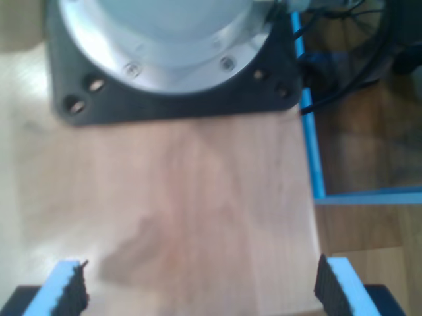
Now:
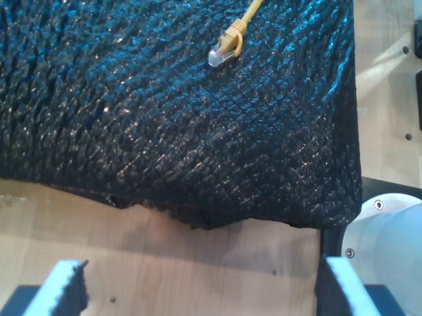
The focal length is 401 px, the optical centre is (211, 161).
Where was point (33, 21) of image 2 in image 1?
out of view
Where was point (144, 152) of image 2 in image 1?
out of view
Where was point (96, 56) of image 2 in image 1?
out of view
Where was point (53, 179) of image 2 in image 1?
out of view
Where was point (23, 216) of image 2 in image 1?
out of view
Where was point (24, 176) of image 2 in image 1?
out of view
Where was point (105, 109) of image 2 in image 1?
out of view
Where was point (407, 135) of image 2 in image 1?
out of view
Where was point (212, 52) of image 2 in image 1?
out of view
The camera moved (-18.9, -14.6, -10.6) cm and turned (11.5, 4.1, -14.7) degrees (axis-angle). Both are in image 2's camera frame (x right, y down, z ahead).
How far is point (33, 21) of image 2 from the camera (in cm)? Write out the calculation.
Match in image 1: out of view, so can't triangulate
Depth ≈ 25.6 cm
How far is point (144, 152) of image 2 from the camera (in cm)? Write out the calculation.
Match in image 1: out of view, so can't triangulate
Depth ≈ 24.1 cm
